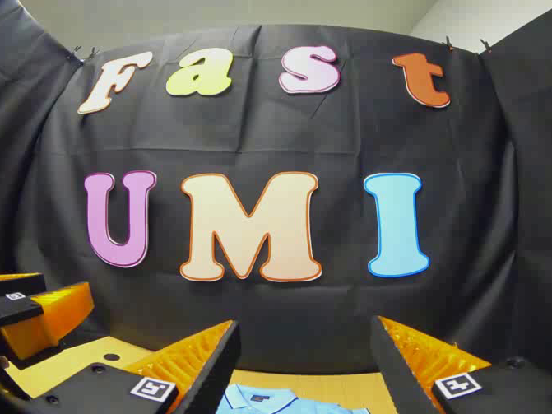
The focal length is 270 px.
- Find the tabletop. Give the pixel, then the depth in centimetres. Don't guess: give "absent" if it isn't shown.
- (348, 384), 51.0 cm
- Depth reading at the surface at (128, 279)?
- By my estimate, the surface at (128, 279) is 62.6 cm from the camera.
